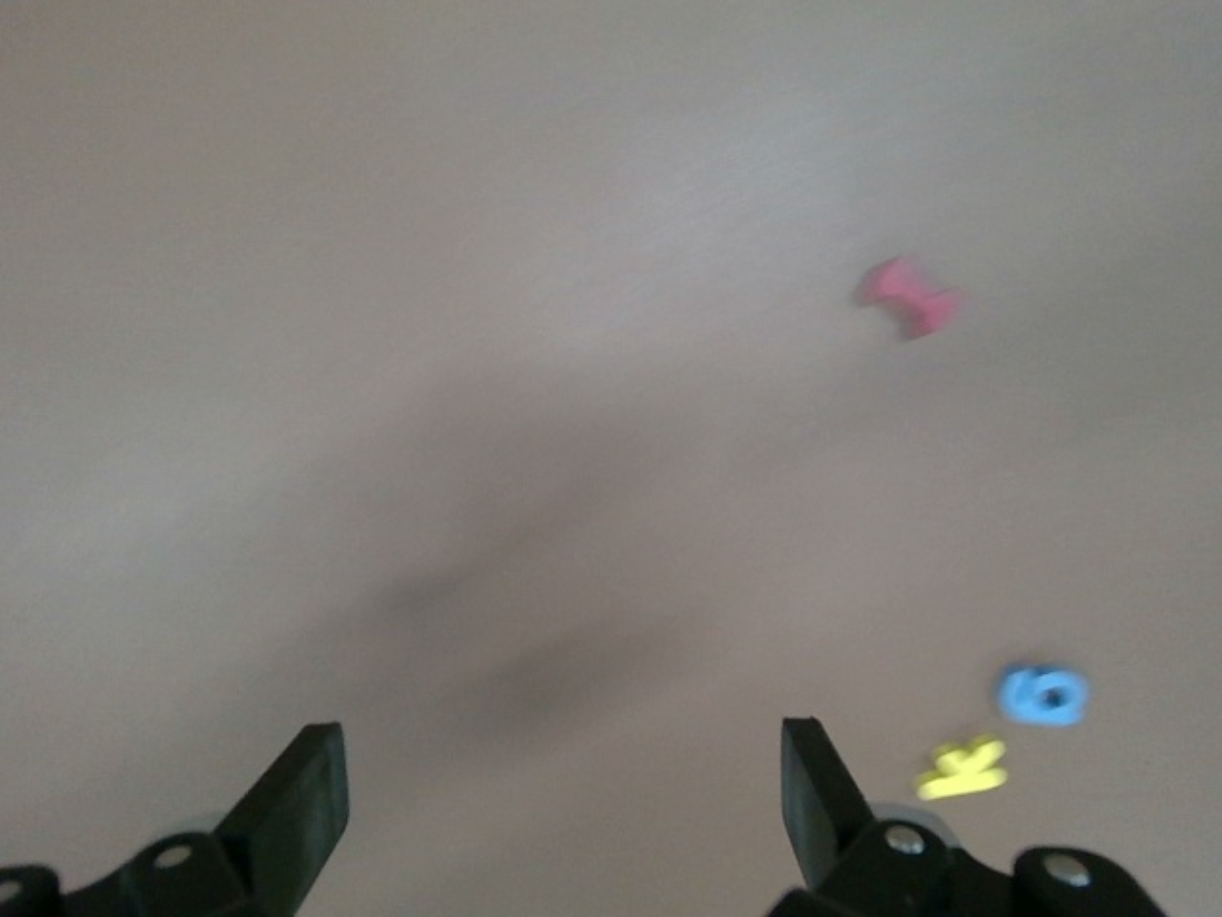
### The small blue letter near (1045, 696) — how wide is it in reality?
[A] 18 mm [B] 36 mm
[B] 36 mm

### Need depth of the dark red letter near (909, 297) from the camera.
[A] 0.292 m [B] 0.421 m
[A] 0.292 m

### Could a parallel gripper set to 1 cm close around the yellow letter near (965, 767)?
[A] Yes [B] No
[B] No

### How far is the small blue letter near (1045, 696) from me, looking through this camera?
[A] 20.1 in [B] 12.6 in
[B] 12.6 in

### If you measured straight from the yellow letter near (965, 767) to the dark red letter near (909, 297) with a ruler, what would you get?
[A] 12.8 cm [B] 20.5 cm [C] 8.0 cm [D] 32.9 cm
[B] 20.5 cm

